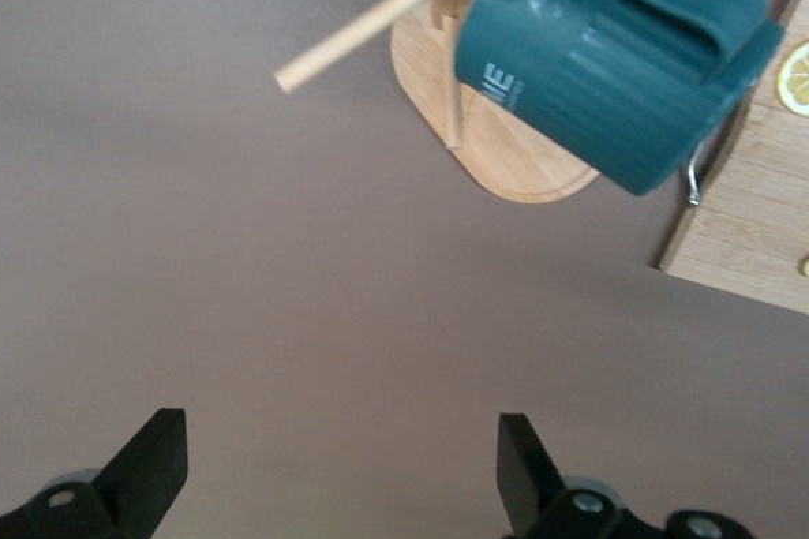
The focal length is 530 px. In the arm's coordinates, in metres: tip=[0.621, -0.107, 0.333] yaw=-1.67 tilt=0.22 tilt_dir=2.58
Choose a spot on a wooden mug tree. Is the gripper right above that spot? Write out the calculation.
Wooden mug tree: pixel (506, 156)
Where the gripper would land: (401, 207)
Gap right in the image ≈ 0.093 m
Gap up in the image ≈ 0.048 m
Image right, in the arm's axes = (cos(yaw), sin(yaw)) = (cos(-1.67), sin(-1.67)) = (-0.099, -0.995)
Image up, in the arm's axes = (-sin(yaw), cos(yaw)) = (0.995, -0.099)
Move = gap right * image right + gap up * image up = 0.093 * (-0.099, -0.995) + 0.048 * (0.995, -0.099) = (0.039, -0.097) m
Target = tip + move = (0.621, -0.107) + (0.039, -0.097) = (0.660, -0.204) m
Length of the move = sqrt(0.039^2 + (-0.097)^2) = 0.105 m
Lined up (within 0.02 m)? 0.105 >= 0.02, so no
